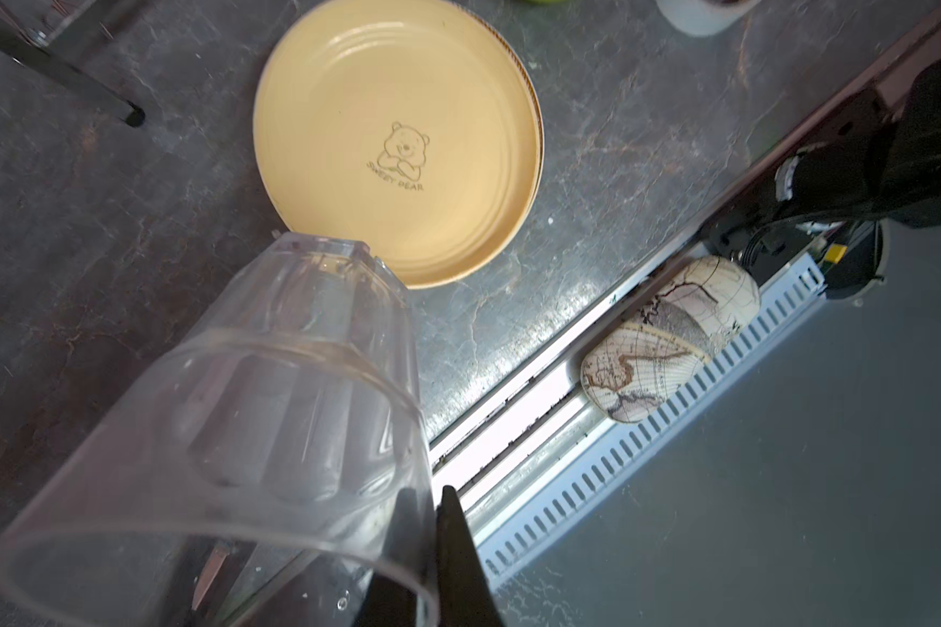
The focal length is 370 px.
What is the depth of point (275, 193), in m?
0.241
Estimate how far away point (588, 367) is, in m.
0.302
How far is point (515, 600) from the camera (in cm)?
32.3
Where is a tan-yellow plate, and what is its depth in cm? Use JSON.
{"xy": [399, 140], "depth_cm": 27.8}
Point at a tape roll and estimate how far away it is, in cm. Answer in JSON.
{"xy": [697, 16], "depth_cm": 31.0}
